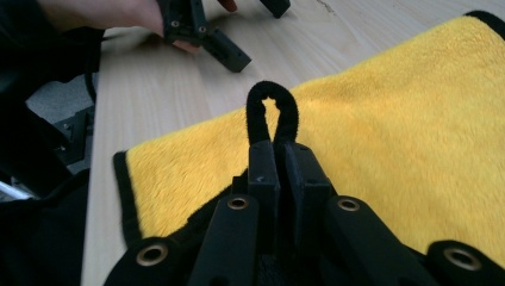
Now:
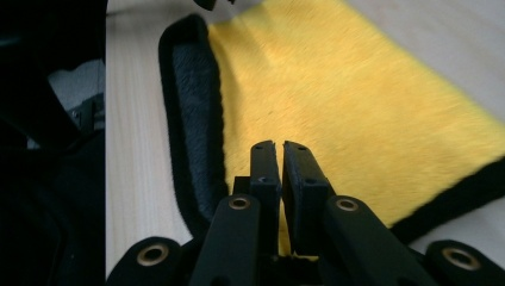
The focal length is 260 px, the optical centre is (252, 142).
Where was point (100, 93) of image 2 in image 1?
[95, 105]
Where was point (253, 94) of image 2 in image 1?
hidden
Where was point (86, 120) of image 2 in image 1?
[78, 133]
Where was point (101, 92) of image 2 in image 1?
[96, 104]
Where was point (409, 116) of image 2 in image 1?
hidden
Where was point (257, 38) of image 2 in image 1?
hidden
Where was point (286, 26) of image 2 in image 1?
hidden
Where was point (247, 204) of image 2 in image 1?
on the gripper
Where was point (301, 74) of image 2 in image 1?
hidden
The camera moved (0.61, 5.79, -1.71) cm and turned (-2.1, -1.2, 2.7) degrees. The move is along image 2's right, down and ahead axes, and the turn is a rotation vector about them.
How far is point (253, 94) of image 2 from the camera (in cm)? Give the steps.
In image 1: hidden, so can't triangulate
Estimated depth ≈ 16.9 cm
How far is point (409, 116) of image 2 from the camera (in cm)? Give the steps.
In image 1: hidden, so can't triangulate
Estimated depth ≈ 12.4 cm
